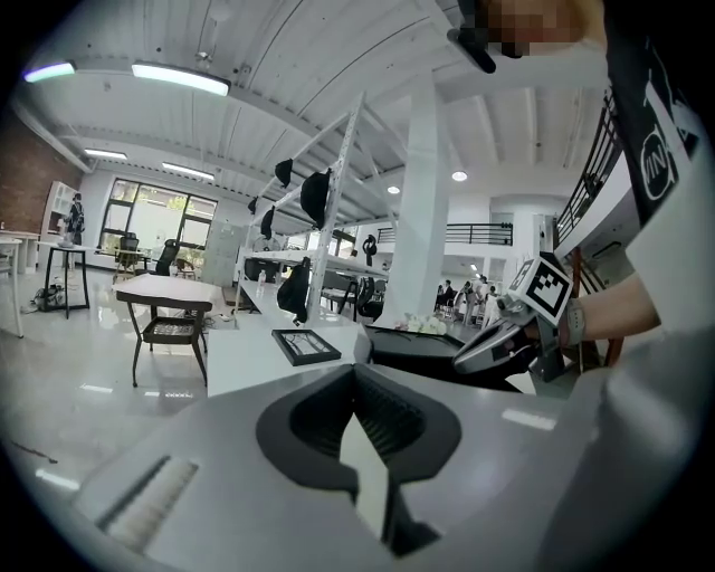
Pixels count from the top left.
how much behind point (468, 164) is point (474, 225)
(Unit: metres) No need to be exact. Format: JSON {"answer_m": 0.9}
how much behind point (400, 253) is point (277, 173)
(Unit: metres) No need to be exact. Format: JSON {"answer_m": 0.2}
how much behind point (255, 296) is point (199, 261)
(Unit: metres) No need to be exact. Format: JSON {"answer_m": 2.0}
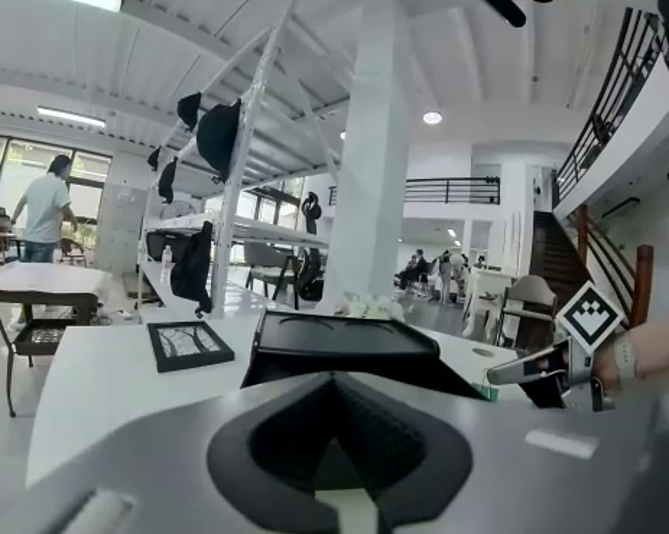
how much behind point (461, 365) is point (389, 273)
(Unit: metres) No need to be exact. Format: JSON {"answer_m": 0.5}
how much behind point (272, 370) is point (353, 300)
(Unit: metres) No need to be exact. Format: JSON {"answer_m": 0.4}
how much behind point (165, 133) is point (416, 197)
(Unit: metres) No need to be exact. Format: JSON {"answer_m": 3.1}
